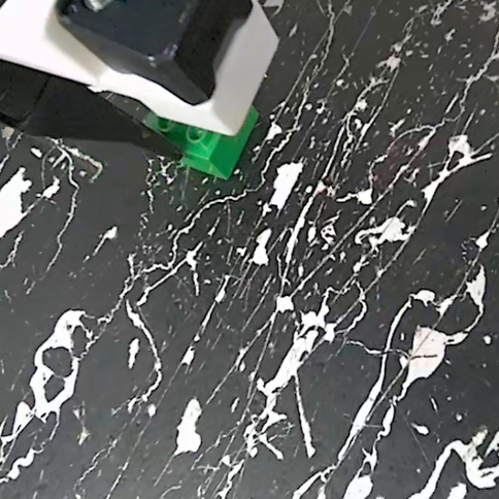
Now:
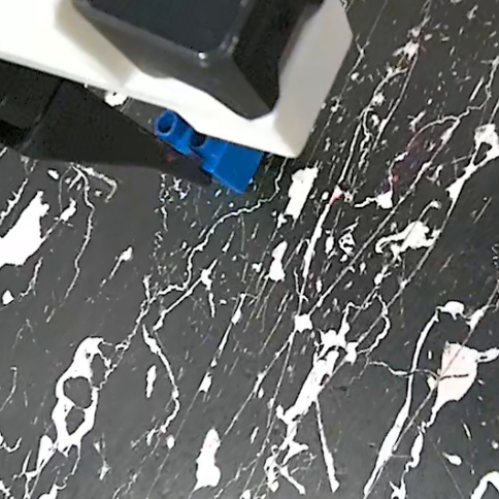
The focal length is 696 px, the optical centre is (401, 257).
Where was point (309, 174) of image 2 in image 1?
[294, 169]
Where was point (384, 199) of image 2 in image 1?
[364, 196]
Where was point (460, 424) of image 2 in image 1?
[428, 398]
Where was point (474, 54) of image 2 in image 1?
[450, 72]
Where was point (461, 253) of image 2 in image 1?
[433, 247]
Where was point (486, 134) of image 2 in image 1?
[459, 144]
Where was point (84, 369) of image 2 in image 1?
[64, 340]
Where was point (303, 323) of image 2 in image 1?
[285, 304]
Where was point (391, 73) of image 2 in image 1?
[373, 83]
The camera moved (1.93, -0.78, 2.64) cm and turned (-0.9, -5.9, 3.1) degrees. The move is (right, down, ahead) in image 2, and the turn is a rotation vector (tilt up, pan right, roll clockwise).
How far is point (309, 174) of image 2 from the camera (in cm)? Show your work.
Match in image 1: (294, 169)
Lens distortion: small, but non-square pixels can throw off triangulation
Depth ≈ 27.4 cm
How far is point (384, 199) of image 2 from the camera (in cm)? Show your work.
Match in image 1: (364, 196)
Lens distortion: small
With the camera's turn undone = (364, 196) rotated by (0.9, 5.9, -3.1) degrees = (432, 185)
Shift in x = 432 − 384 = 48 px
Pixels from centre = 432 − 401 = 31 px
Depth = (focal length × move right − pixels from centre × move ahead) / shift = (696 × 1.93 − 31 × 2.64) / 48 = (1343.28 − 81.84) / 48 = 1261.44 / 48 = 26.3 cm
